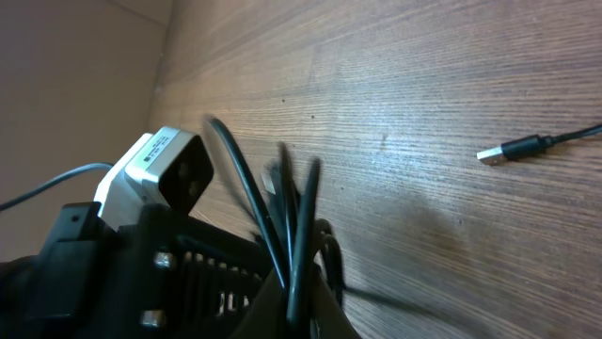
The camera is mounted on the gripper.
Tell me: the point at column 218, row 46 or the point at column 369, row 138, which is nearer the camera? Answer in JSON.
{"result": "point at column 369, row 138"}
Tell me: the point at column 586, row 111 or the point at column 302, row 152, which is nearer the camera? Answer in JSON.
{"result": "point at column 586, row 111"}
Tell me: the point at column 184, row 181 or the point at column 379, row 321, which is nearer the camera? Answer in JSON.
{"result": "point at column 184, row 181"}
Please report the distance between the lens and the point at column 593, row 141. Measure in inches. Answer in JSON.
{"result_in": 6}
